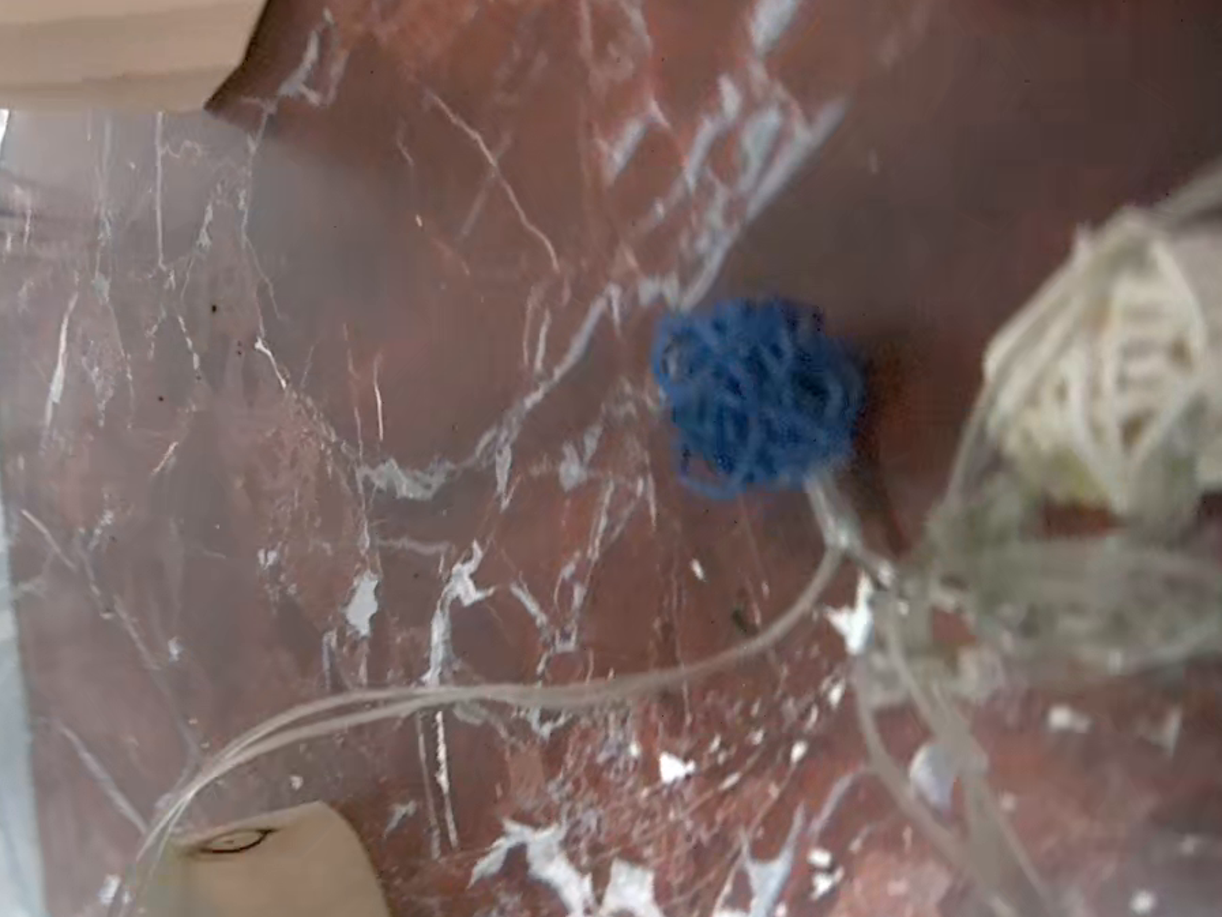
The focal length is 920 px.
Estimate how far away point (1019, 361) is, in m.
0.100
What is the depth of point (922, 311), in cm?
13.1
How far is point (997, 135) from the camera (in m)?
0.122
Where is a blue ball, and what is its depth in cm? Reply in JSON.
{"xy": [758, 380], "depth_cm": 12.4}
